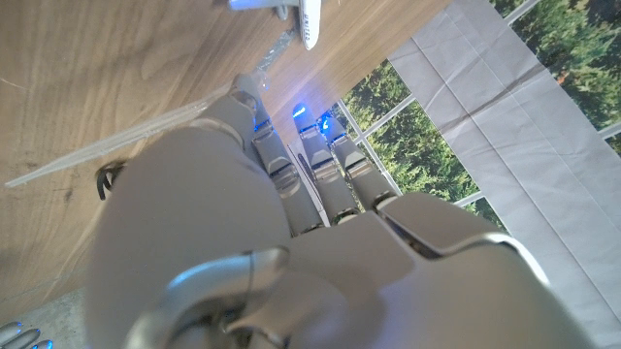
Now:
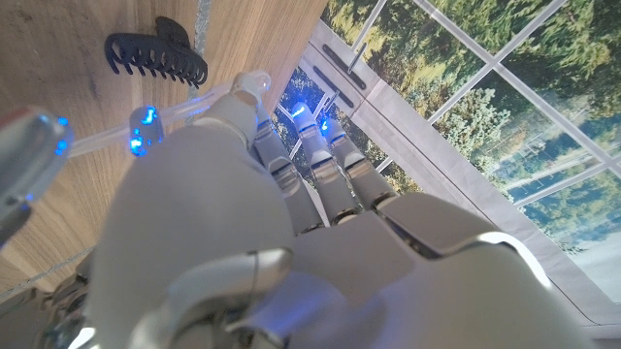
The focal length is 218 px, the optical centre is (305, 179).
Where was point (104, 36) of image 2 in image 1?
[101, 167]
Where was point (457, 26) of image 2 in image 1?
[398, 189]
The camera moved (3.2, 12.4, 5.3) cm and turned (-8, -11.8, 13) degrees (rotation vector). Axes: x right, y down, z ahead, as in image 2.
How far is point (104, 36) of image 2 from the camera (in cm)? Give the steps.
Same point in image 1: (101, 167)
Lens distortion: small, but non-square pixels can throw off triangulation
Depth by eye ≈ 21.3 cm
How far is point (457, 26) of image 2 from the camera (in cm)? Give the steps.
Same point in image 1: (398, 189)
Lens distortion: small, but non-square pixels can throw off triangulation
Depth by eye ≈ 33.6 cm
